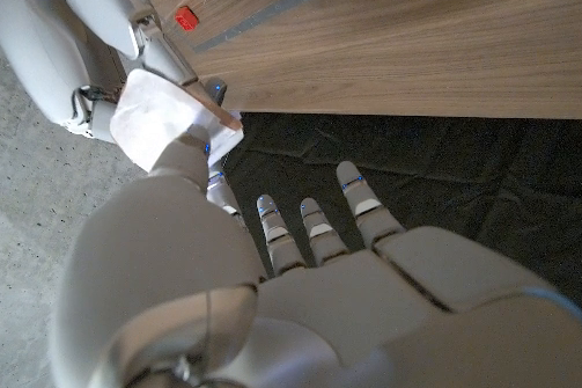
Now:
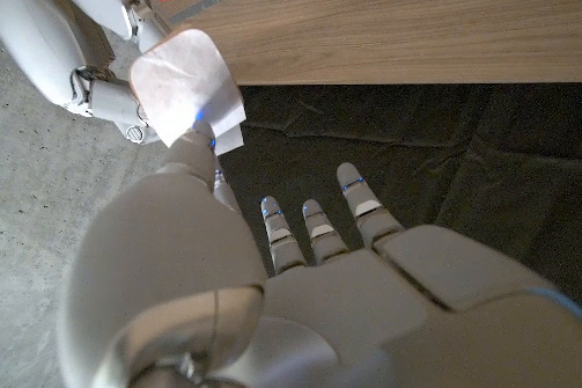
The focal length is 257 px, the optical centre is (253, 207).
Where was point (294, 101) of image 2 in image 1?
[312, 129]
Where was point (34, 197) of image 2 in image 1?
[52, 211]
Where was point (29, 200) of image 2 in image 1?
[48, 214]
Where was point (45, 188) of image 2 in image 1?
[64, 203]
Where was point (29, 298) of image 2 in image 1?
[37, 311]
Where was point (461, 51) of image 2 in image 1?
[491, 85]
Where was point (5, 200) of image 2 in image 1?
[25, 213]
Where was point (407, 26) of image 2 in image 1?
[433, 58]
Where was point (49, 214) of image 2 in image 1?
[65, 229]
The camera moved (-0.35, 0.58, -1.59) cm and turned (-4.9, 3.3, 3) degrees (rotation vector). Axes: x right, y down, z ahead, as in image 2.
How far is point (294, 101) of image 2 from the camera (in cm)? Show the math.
Same point in image 1: (312, 129)
Lens distortion: small, but non-square pixels can throw off triangulation
Estimated depth ≈ 70.2 cm
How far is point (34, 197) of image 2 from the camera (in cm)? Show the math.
Same point in image 1: (52, 211)
Lens distortion: small
Without the rotation = (52, 211) rotated by (4.9, -3.3, -3) degrees = (27, 200)
Shift in x = 27 − 34 = -7 px, too small to triangulate
Estimated depth ≈ 73.5 cm
